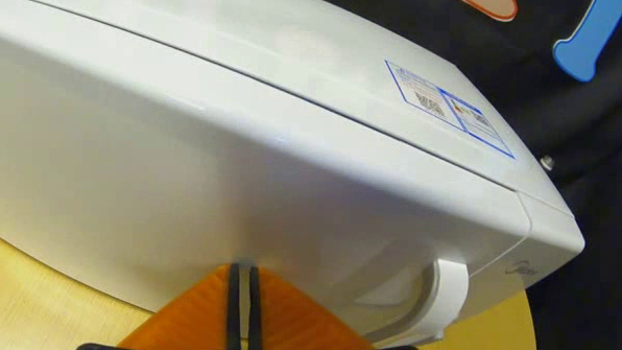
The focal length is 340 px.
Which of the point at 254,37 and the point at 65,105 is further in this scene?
the point at 254,37

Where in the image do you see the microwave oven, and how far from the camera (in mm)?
(208, 134), 86 mm

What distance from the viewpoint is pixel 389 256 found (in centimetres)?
12.5

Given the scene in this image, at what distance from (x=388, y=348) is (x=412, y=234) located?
48 mm

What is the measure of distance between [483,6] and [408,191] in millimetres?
521

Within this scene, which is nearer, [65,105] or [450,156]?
[65,105]

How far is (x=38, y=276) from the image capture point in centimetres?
20.0

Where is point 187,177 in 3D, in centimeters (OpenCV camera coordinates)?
(-3.8, 0.1, 9.8)

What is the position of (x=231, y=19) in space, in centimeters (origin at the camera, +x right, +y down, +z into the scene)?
(-3.4, -8.0, 13.3)

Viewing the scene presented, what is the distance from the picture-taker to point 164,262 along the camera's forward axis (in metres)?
0.142

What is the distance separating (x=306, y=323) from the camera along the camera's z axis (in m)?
0.104

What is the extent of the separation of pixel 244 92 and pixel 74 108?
0.175ft

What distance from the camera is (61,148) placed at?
0.304 ft

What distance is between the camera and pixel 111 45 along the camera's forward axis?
0.258 ft

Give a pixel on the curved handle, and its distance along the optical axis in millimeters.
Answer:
[441, 296], 120 millimeters

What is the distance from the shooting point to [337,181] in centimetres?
9.6

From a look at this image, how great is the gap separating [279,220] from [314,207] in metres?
0.014

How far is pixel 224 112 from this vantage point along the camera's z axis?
83 mm

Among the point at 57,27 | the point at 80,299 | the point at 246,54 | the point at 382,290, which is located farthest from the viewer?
the point at 80,299
